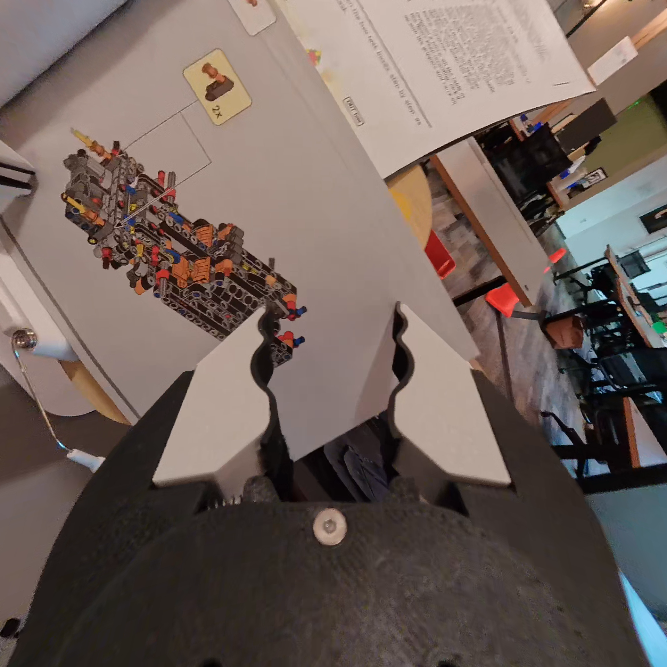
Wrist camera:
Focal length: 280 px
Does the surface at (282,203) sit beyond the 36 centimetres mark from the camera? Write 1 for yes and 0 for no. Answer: 0
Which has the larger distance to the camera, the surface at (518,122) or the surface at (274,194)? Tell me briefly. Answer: The farther one is the surface at (518,122).
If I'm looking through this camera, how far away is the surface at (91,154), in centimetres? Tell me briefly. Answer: Looks like 14.6 centimetres.
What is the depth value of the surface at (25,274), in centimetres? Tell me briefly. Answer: About 15.2 centimetres.
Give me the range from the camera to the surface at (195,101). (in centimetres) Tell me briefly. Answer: About 14.3 centimetres from the camera.
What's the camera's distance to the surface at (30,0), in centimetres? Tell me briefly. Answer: Estimated at 12.4 centimetres.
